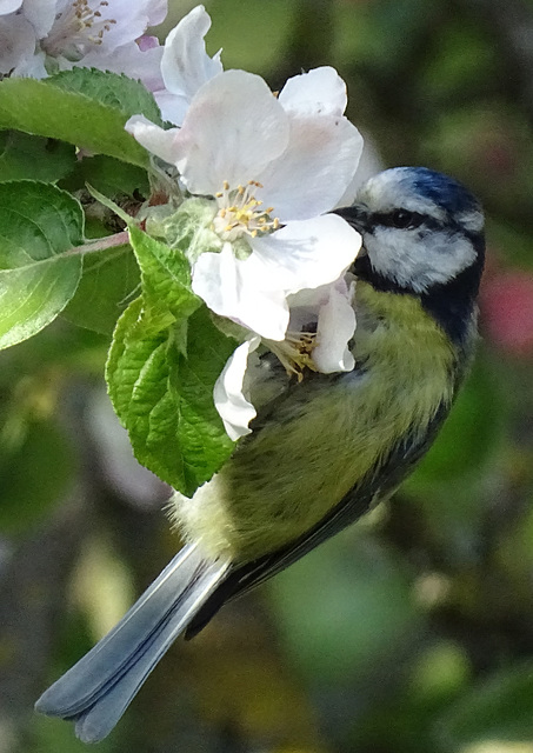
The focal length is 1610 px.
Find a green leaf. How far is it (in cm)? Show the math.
Location: (170, 395)
Edges: (141, 299), (191, 494)
Span in pixels = √((191 − 141)² + (494 − 299)²) = 201 px
Real span ≈ 2.8 cm
Distance from the camera = focal length × real span ÷ span in pixels = 1610 × 2.8 ÷ 201 = 22.4 cm
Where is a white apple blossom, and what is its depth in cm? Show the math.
Location: (265, 188)
Edges: (255, 75), (274, 339)
Span in pixels = √((274 − 255)² + (339 − 75)²) = 265 px
Real span ≈ 3.7 cm
Distance from the camera = focal length × real span ÷ span in pixels = 1610 × 3.7 ÷ 265 = 22.5 cm
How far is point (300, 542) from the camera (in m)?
0.343
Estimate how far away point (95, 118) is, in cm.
22.1
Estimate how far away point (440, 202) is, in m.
0.323
